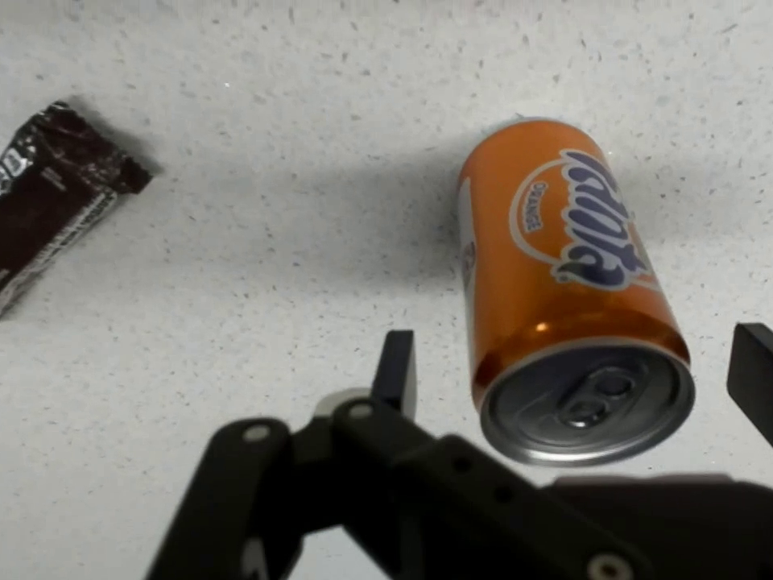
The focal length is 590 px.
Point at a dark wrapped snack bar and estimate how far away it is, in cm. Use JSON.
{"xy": [31, 210], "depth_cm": 19.3}
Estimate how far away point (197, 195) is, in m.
0.22
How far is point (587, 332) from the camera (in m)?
0.14
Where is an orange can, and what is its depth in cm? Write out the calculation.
Pixel: (564, 233)
Opposite edges: (465, 299), (659, 285)
Apparent size = √((659 - 465)² + (299 - 285)²) = 195 px
Physical size ≈ 5.3 cm
Depth = focal length × physical size / apparent size = 590 × 5.3 / 195 = 16.0 cm
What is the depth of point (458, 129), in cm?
20.8
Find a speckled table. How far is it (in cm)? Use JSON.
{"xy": [282, 72], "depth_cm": 19.1}
